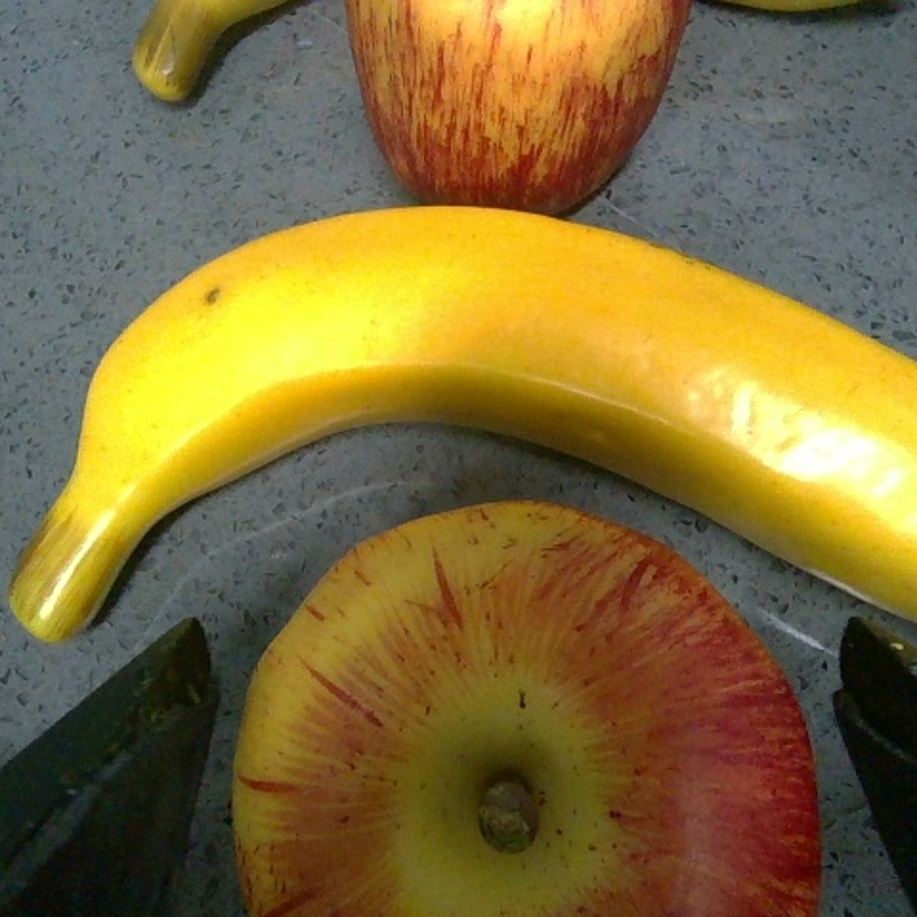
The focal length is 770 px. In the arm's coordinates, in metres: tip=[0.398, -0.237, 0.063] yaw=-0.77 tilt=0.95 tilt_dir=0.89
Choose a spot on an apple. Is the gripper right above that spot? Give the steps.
Apple: pixel (512, 715)
Going straight down, the gripper lands at: (509, 630)
Error right in the image ≈ 0.001 m
Error up in the image ≈ -0.013 m
Image right, in the arm's axes = (cos(yaw), sin(yaw)) = (cos(-0.77), sin(-0.77)) = (0.718, -0.696)
Image up, in the arm's axes = (-sin(yaw), cos(yaw)) = (0.696, 0.718)
Move = error right × image right + error up × image up = 0.001 × (0.718, -0.696) + (-0.013) × (0.696, 0.718) = (-0.008, -0.010) m
Goal = tip + move = (0.398, -0.237) + (-0.008, -0.010) = (0.390, -0.247) m
Distance to move = √((-0.008)² + (-0.010)²) = 0.013 m
Lined up (within 0.02 m)? 0.013 < 0.02, so yes
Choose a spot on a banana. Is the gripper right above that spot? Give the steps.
Banana: pixel (589, 342)
Going straight down, the gripper lands at: (509, 630)
Error right in the image ≈ 0.014 m
Error up in the image ≈ 0.049 m
Image right, in the arm's axes = (cos(yaw), sin(yaw)) = (cos(-0.77), sin(-0.77)) = (0.718, -0.696)
Image up, in the arm's axes = (-sin(yaw), cos(yaw)) = (0.696, 0.718)
Move = error right × image right + error up × image up = 0.014 × (0.718, -0.696) + 0.049 × (0.696, 0.718) = (0.044, 0.025) m
Goal = tip + move = (0.398, -0.237) + (0.044, 0.025) = (0.442, -0.212) m
Distance to move = √(0.044² + 0.025²) = 0.051 m
Lined up (within 0.02 m)? 0.051 ≥ 0.02, so no
